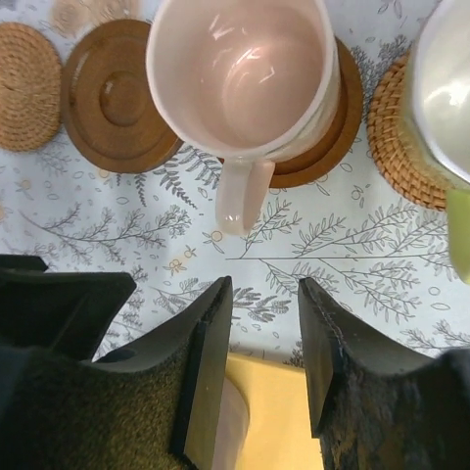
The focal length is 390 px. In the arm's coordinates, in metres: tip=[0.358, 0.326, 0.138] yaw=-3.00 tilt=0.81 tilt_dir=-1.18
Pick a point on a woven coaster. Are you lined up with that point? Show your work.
Woven coaster: pixel (14, 66)
Going straight down, the gripper lands at: (313, 250)
Gap right in the picture: about -0.239 m
Gap up in the picture: about 0.144 m
Picture right, in the arm's axes = (cos(yaw), sin(yaw)) = (cos(-3.00), sin(-3.00)) = (-0.990, -0.141)
Picture up, in the arm's axes = (-sin(yaw), cos(yaw)) = (0.141, -0.990)
Move = gap right * picture right + gap up * picture up = -0.239 * (-0.990, -0.141) + 0.144 * (0.141, -0.990) = (0.257, -0.109) m
Goal = tip + move = (0.358, 0.326) + (0.257, -0.109) = (0.615, 0.217) m
Distance to move = sqrt(0.257^2 + (-0.109)^2) = 0.279 m
Lined up (within 0.02 m)? 0.279 >= 0.02, so no
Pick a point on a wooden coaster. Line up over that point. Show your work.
Wooden coaster: pixel (114, 124)
Going straight down, the gripper lands at: (313, 250)
Gap right in the picture: about -0.148 m
Gap up in the picture: about 0.093 m
Picture right, in the arm's axes = (cos(yaw), sin(yaw)) = (cos(-3.00), sin(-3.00)) = (-0.990, -0.141)
Picture up, in the arm's axes = (-sin(yaw), cos(yaw)) = (0.141, -0.990)
Move = gap right * picture right + gap up * picture up = -0.148 * (-0.990, -0.141) + 0.093 * (0.141, -0.990) = (0.160, -0.071) m
Goal = tip + move = (0.358, 0.326) + (0.160, -0.071) = (0.518, 0.255) m
Distance to move = sqrt(0.160^2 + (-0.071)^2) = 0.175 m
Lined up to begin with (within 0.02 m)? 0.175 >= 0.02, so no
